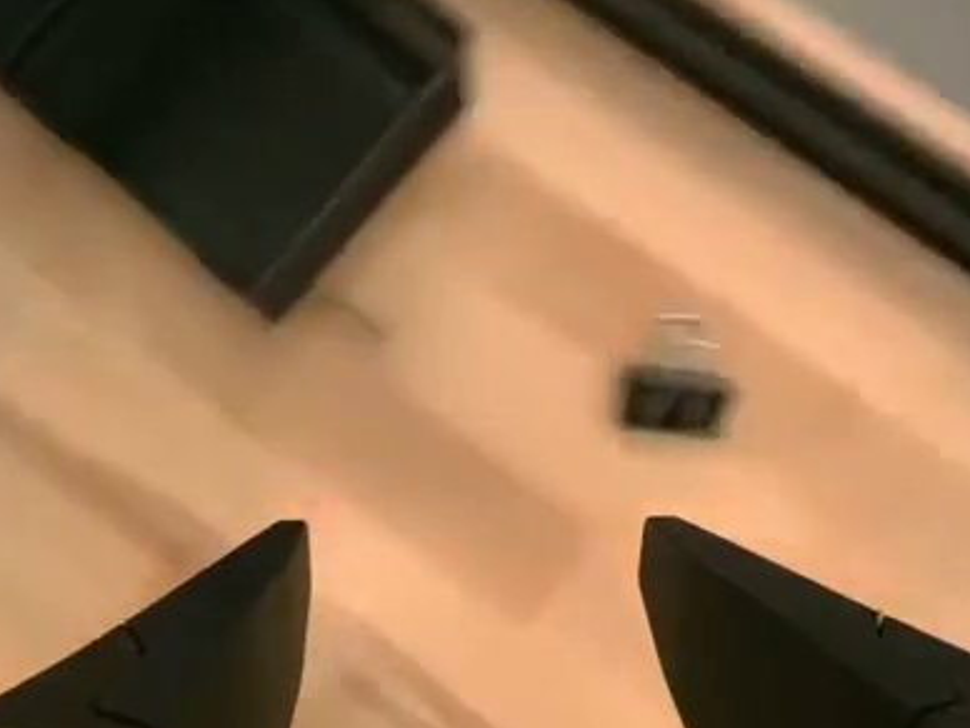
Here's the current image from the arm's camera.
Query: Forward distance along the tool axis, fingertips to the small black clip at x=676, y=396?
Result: 16 cm
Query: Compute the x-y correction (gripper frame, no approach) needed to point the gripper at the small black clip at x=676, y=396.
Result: right by 7 cm; down by 3 cm
